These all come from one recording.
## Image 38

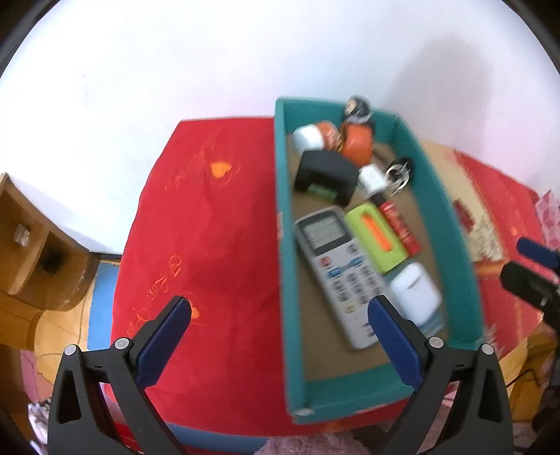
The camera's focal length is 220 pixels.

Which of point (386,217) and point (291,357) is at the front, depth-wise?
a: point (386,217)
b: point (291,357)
b
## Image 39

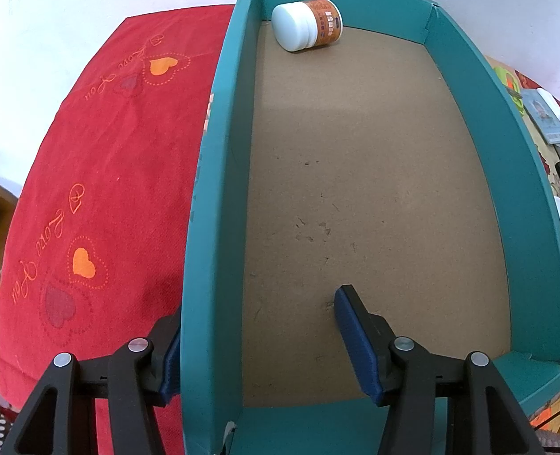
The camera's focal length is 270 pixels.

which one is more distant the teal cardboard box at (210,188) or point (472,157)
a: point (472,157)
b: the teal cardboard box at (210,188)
a
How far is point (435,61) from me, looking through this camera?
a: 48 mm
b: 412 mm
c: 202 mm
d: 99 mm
c
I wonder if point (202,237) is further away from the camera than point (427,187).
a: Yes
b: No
b
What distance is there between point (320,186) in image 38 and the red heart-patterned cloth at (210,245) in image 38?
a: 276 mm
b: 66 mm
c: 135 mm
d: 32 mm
c
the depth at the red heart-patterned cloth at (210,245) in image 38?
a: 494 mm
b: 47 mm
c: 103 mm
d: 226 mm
d
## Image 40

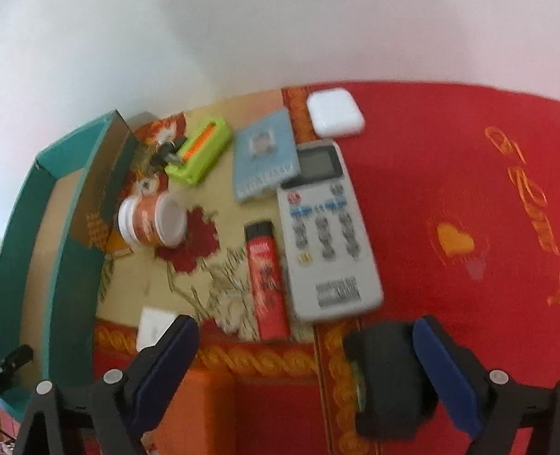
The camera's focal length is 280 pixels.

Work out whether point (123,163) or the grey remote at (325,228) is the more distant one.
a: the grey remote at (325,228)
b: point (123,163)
b
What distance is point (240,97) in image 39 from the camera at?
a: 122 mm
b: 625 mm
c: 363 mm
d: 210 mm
a
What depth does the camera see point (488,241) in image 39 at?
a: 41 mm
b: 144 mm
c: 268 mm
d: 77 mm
b
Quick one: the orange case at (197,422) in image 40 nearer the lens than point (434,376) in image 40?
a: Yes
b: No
b
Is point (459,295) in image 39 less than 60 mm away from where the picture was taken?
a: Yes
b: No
b
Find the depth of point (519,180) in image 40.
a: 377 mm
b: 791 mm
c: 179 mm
c
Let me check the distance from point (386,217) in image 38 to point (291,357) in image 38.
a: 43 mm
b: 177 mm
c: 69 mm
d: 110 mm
b
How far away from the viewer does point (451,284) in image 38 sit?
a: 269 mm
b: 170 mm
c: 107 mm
b
